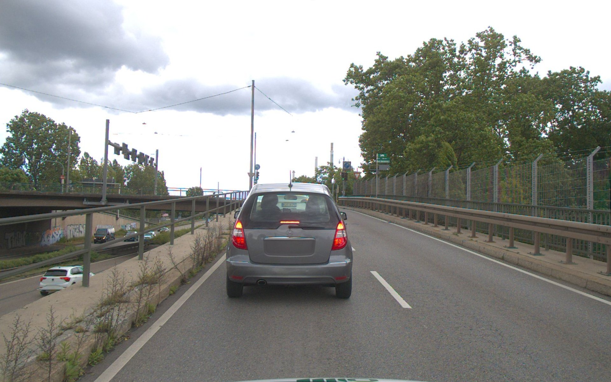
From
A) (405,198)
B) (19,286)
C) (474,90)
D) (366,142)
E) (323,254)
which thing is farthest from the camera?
(366,142)

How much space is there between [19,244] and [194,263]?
67.8m

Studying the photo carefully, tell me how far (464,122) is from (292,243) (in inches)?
1140

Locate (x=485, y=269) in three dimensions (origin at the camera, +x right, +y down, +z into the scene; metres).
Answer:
(3.47, 1.54, 10.20)

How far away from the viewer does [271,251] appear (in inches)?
264

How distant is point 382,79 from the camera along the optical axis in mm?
40938

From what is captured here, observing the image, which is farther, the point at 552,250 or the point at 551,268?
the point at 552,250

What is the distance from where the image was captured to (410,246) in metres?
13.6

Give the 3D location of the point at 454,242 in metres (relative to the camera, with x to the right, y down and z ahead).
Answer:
(4.20, 1.51, 14.95)

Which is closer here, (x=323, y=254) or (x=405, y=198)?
(x=323, y=254)

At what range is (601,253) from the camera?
400 inches

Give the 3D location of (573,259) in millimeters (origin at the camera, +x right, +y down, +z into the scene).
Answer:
(5150, 1345, 10072)

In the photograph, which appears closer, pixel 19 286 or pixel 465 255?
pixel 465 255

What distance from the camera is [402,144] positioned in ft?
126

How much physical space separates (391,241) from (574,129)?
164 ft

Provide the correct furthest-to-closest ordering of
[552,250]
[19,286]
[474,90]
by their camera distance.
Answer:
[474,90], [19,286], [552,250]

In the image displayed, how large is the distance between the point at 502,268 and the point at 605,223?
2.27 metres

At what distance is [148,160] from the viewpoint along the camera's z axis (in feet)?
237

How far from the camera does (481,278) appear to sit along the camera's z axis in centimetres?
905

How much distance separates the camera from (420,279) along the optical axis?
29.1 ft

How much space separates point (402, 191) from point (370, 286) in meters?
21.3

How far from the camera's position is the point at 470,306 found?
6864 mm

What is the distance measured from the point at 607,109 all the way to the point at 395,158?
3062cm
